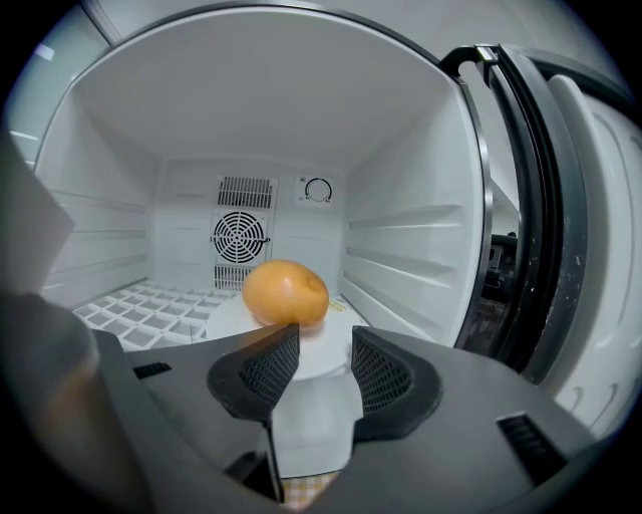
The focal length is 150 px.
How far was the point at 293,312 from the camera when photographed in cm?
11.1

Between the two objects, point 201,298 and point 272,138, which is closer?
point 272,138

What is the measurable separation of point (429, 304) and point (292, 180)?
0.827ft

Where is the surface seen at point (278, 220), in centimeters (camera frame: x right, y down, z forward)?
(-7.2, -5.4, 24.2)

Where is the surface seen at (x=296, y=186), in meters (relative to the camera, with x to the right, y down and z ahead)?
(-0.043, -0.113, 0.242)

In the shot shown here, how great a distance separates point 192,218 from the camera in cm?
20.7

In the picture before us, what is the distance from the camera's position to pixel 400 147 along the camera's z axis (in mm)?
127

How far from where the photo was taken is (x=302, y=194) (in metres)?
0.246

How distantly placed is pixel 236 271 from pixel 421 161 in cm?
28.5

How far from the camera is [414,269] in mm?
115

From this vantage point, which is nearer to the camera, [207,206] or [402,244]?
[402,244]

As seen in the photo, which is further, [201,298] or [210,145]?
[201,298]

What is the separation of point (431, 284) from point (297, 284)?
0.103 meters

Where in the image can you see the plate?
[229, 320]

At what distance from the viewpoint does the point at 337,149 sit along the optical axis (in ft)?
0.570

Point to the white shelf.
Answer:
(151,306)

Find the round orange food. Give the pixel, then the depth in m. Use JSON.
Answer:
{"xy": [286, 294], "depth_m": 0.112}

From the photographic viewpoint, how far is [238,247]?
0.753 ft

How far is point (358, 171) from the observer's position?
0.217 metres

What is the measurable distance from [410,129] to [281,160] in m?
0.181
